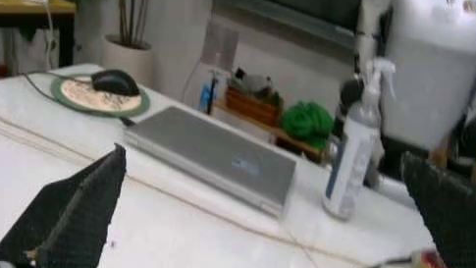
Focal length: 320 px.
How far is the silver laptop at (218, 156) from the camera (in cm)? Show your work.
Actual span ≈ 29.9 cm
Edge pixels: (142, 121), (289, 190)
Span in the image = √((289 - 142)² + (190 - 121)²) = 162 px
Depth = focal length · actual span / span in the image = 320 · 29.9 / 162 = 59.1 cm
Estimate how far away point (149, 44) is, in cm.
262.4
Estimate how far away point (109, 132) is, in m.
0.611
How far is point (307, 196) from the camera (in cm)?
60.9
